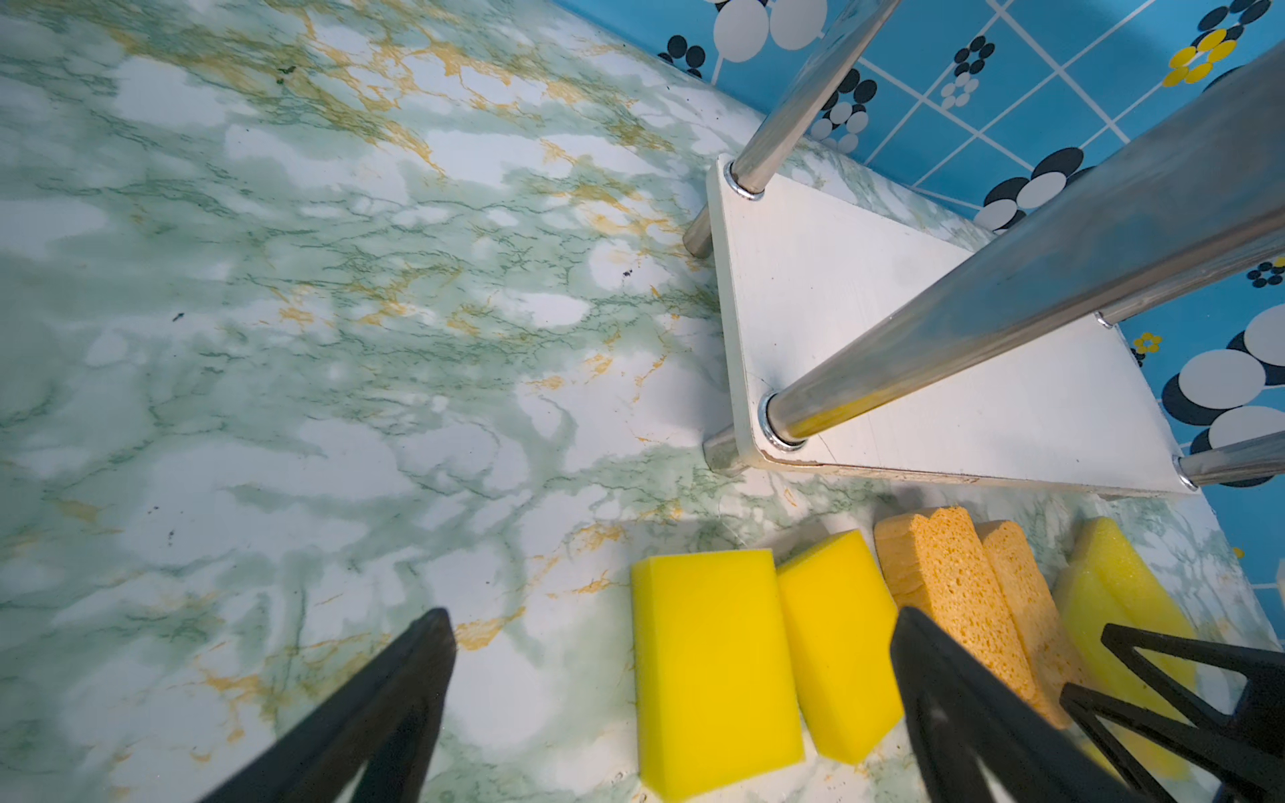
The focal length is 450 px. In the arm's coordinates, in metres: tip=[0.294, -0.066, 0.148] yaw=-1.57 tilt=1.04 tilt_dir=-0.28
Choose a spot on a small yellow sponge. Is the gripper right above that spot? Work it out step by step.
Small yellow sponge: pixel (720, 729)
Where the gripper would land: (535, 640)
Offset right in the picture ≈ 0.078 m
Offset up in the picture ≈ -0.033 m
Picture right, in the arm's axes = (cos(yaw), sin(yaw)) = (cos(-1.57), sin(-1.57)) = (0.001, -1.000)
Picture up, in the arm's axes = (-sin(yaw), cos(yaw)) = (1.000, 0.001)
Move = offset right * picture right + offset up * picture up = 0.078 * (0.001, -1.000) + (-0.033) * (1.000, 0.001) = (-0.033, -0.078) m
Goal = tip + move = (0.294, -0.066) + (-0.033, -0.078) = (0.261, -0.144) m
Length of the move = sqrt((-0.033)^2 + (-0.078)^2) = 0.085 m
Lined up (within 0.02 m)? 0.085 >= 0.02, so no
